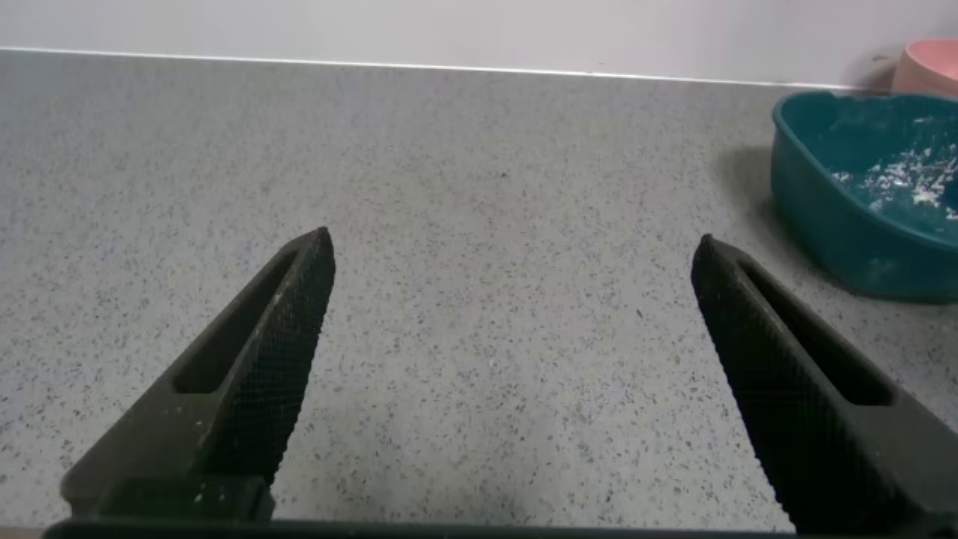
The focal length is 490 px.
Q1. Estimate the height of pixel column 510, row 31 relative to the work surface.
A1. Its height is 1.7 inches.

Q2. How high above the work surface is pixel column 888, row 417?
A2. It's 7.7 inches up.

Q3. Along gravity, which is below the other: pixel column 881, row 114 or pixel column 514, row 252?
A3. Pixel column 514, row 252 is lower.

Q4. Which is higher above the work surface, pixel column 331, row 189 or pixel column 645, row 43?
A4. It's pixel column 645, row 43.

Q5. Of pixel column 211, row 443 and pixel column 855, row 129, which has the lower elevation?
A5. It's pixel column 855, row 129.

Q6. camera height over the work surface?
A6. It's 10.3 inches up.

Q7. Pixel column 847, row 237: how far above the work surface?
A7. Its height is 1.7 inches.

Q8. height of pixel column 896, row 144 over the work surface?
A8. It's 1.5 inches up.

